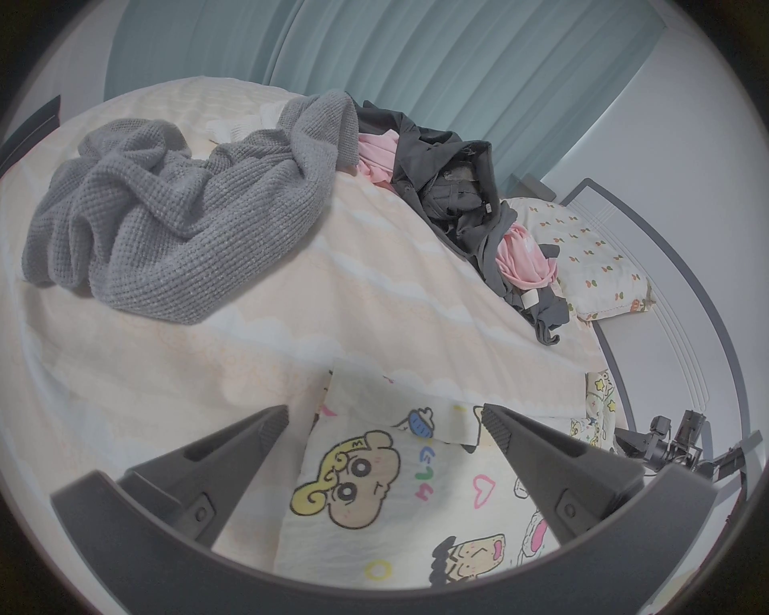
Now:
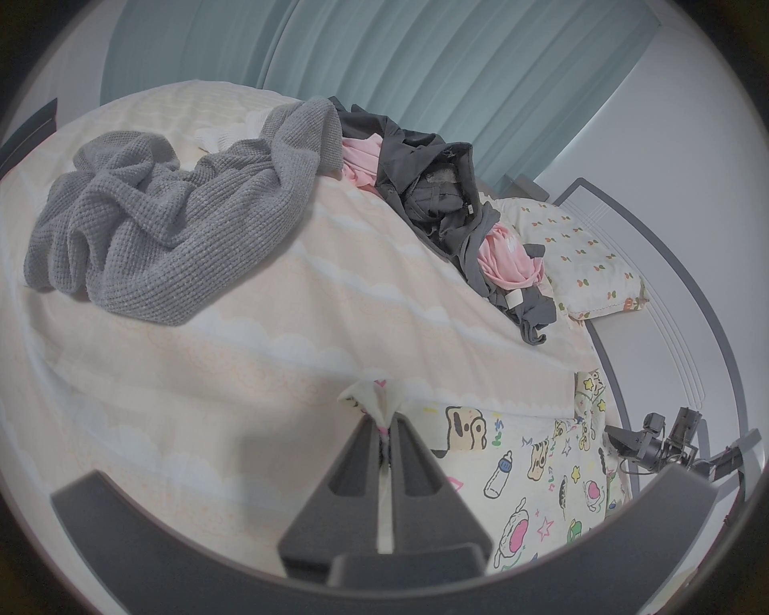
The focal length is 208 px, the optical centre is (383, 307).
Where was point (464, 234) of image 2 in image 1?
[482, 232]
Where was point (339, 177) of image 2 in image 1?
[354, 173]
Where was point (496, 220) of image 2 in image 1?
[513, 219]
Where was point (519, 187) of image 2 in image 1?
[525, 187]
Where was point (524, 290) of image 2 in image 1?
[540, 290]
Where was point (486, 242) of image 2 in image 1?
[503, 241]
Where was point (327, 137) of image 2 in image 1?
[344, 131]
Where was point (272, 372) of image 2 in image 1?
[301, 375]
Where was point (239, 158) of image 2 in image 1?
[257, 148]
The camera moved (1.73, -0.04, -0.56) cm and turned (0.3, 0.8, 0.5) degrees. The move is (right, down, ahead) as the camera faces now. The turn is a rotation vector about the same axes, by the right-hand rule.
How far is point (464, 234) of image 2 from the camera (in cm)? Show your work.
In image 1: (482, 232)
Lens distortion: too large to triangulate
Depth ≈ 23.3 cm
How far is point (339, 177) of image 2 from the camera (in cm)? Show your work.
In image 1: (354, 173)
Lens distortion: too large to triangulate
Depth ≈ 25.3 cm
